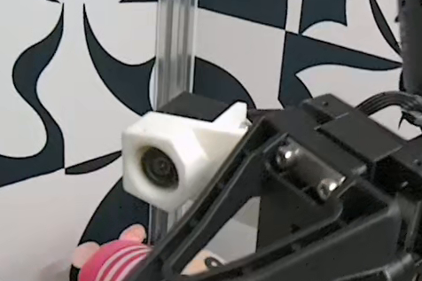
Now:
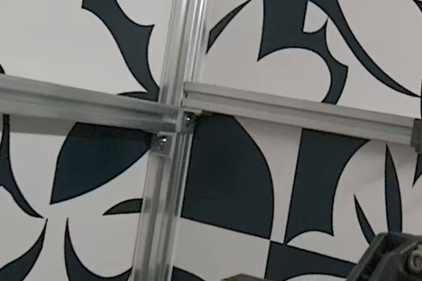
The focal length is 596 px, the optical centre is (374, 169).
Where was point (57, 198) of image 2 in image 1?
out of view
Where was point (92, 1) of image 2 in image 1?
out of view
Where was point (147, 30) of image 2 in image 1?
out of view
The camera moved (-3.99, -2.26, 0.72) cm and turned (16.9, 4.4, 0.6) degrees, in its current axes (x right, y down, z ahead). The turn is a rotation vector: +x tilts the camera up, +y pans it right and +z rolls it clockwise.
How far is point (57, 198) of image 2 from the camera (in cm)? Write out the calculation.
Same point in image 1: out of view, so can't triangulate
Estimated depth ≈ 63.8 cm
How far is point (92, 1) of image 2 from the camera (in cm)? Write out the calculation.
Same point in image 1: out of view, so can't triangulate
Estimated depth ≈ 63.4 cm
